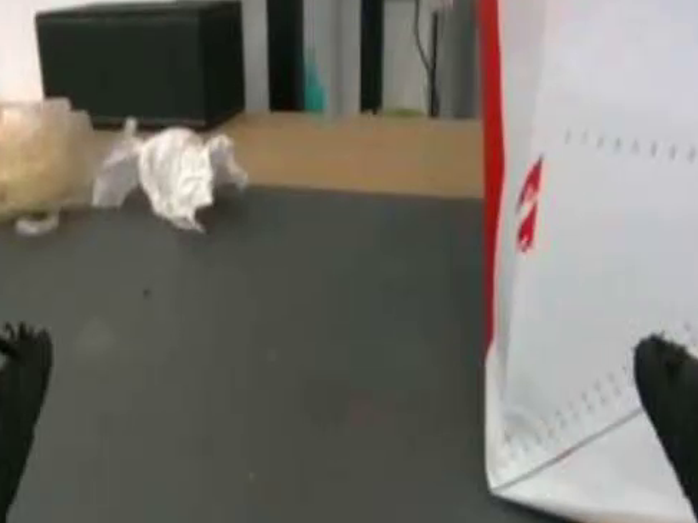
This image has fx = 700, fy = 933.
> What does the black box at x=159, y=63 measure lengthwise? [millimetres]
Around 224 millimetres
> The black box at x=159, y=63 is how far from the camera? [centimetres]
Around 73.4 centimetres
